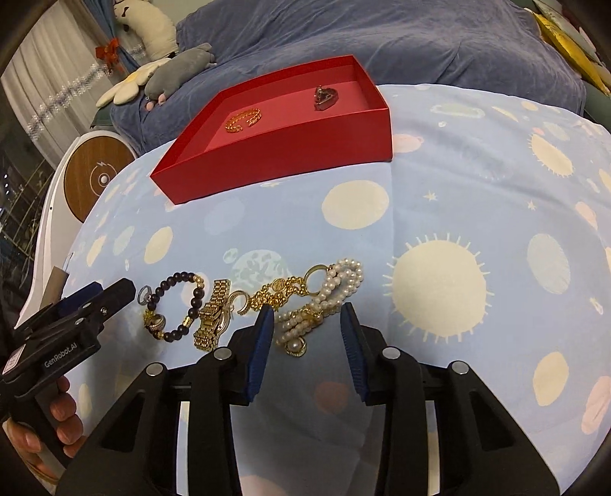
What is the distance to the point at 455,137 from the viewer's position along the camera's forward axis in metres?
0.173

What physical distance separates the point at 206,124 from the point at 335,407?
37.6cm

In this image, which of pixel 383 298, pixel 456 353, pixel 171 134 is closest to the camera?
pixel 456 353

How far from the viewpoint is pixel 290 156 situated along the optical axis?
187mm

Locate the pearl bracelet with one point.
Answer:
(325, 296)

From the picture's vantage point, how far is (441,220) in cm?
14.0

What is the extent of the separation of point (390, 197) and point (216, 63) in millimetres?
1368

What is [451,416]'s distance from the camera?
1.86 inches

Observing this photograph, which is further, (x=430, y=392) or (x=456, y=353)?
(x=456, y=353)

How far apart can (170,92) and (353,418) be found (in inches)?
49.93

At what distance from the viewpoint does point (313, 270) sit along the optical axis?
0.149 m

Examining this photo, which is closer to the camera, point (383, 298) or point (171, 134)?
point (383, 298)

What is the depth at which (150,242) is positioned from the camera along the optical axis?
22.3 centimetres

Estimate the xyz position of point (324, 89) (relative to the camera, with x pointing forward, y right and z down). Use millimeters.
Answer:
(280, 27, -225)

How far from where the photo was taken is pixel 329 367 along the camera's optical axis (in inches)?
4.48

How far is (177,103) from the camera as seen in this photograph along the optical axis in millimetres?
762

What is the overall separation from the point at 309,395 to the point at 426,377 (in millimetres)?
66

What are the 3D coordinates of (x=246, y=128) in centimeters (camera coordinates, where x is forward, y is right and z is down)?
(30.1, -8.5, -17.3)
